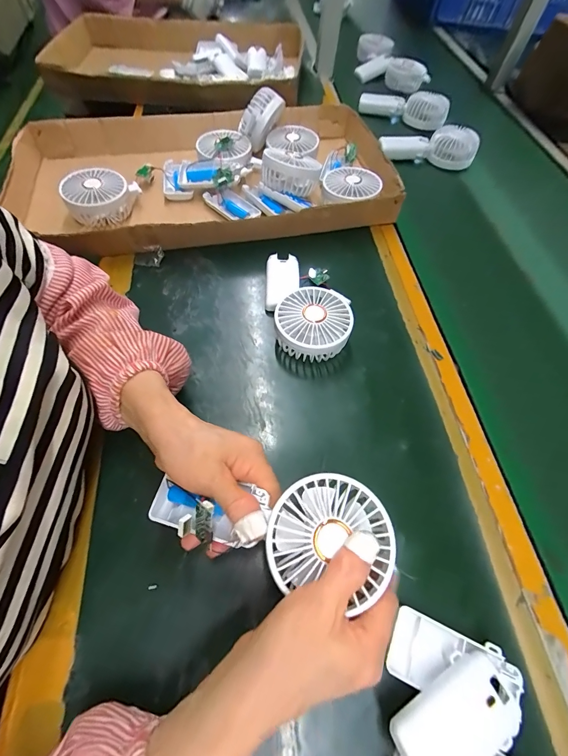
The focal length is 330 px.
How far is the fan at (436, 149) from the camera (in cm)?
62.0
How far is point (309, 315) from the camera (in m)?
0.383
